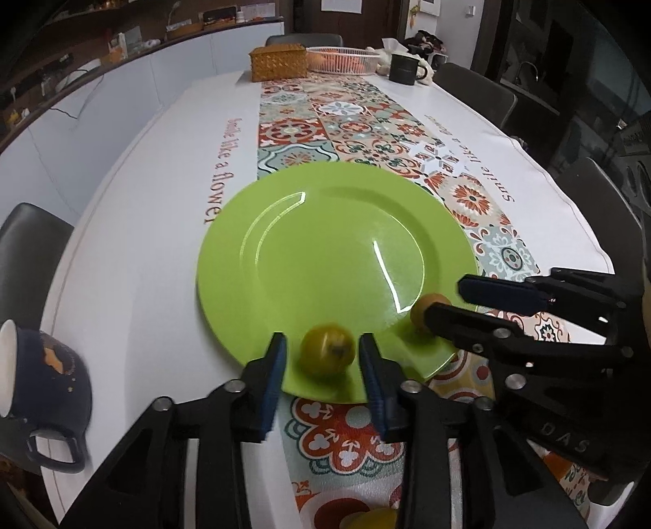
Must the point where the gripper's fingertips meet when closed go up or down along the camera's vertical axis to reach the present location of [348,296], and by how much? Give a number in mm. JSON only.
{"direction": "up", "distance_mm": 21}

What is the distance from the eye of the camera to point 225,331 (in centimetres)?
14.5

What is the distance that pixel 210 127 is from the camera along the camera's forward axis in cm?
34.7

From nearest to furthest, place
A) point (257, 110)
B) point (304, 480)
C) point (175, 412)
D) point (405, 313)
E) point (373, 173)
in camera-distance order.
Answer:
point (175, 412) < point (304, 480) < point (405, 313) < point (373, 173) < point (257, 110)

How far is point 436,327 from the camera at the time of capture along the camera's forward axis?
0.390 feet

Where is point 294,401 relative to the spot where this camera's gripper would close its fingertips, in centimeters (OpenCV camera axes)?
(-1.7, 4.3, 1.1)

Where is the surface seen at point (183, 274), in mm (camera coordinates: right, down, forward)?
(-117, -2, 189)

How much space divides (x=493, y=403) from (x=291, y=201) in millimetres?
211

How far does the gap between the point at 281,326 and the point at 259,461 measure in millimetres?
91

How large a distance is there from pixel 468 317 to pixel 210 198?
256mm

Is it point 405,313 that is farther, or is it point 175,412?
point 405,313

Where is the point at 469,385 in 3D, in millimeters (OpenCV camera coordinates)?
(106, 78, 145)

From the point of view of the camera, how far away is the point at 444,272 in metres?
0.18

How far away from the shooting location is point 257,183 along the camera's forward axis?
21.6 cm

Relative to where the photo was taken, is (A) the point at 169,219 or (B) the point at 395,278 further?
(A) the point at 169,219

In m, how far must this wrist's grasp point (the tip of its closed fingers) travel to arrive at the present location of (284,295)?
0.06

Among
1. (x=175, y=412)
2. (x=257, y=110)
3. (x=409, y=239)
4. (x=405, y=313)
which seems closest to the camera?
(x=175, y=412)

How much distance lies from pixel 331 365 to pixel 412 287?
97 mm

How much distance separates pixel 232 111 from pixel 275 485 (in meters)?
0.54

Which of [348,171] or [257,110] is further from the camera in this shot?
[257,110]

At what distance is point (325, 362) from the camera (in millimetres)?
115

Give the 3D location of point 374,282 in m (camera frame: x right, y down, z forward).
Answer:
(0.039, 0.004, 0.183)

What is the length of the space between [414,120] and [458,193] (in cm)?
22.2

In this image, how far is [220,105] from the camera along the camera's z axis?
0.41 metres

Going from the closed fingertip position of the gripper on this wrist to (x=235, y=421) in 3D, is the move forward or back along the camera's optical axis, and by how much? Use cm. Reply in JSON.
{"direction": "back", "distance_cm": 6.3}

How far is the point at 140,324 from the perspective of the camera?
163mm

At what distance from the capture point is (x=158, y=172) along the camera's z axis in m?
0.28
